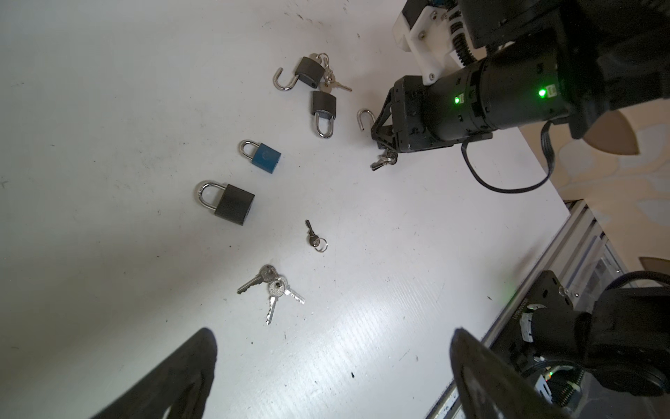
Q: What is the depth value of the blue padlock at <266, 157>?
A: 25.6 cm, roughly.
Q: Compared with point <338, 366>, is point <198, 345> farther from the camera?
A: Nope.
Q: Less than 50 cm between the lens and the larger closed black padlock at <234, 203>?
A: Yep.
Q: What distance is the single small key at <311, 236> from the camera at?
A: I'd estimate 26.3 cm.
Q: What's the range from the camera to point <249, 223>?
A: Looks like 24.4 cm.
